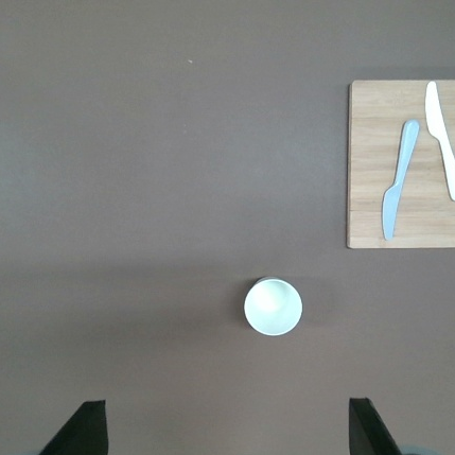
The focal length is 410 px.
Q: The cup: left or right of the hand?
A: right
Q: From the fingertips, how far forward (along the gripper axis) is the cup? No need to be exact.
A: about 16 inches
